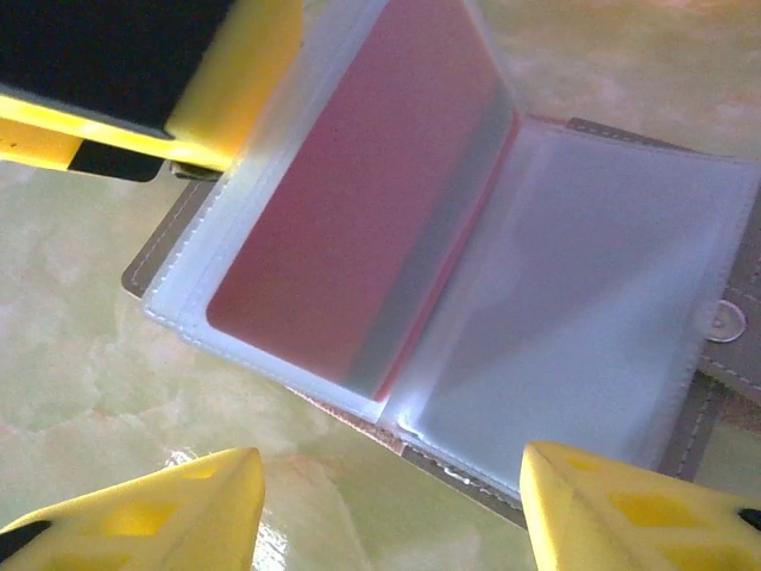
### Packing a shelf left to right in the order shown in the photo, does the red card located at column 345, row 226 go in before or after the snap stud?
Before

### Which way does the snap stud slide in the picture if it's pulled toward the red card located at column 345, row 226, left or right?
Left

